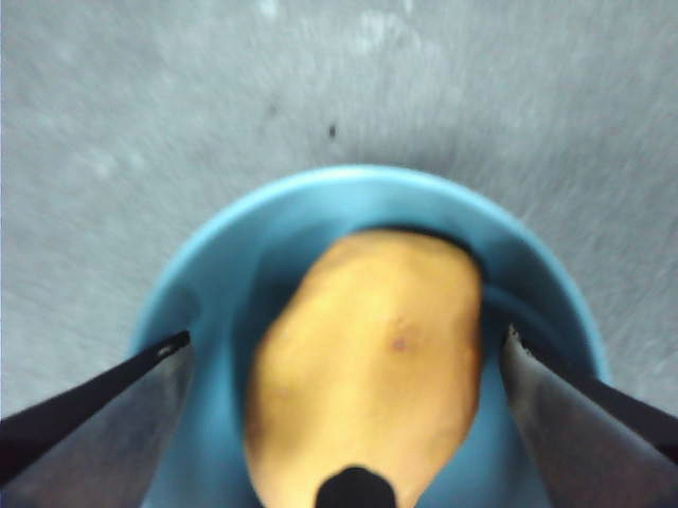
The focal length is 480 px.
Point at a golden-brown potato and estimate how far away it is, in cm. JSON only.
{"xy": [366, 361], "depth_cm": 11.7}
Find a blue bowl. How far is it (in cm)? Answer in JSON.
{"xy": [213, 307], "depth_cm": 14.1}
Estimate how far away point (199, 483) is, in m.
0.135
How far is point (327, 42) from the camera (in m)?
0.186
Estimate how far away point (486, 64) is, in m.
0.184
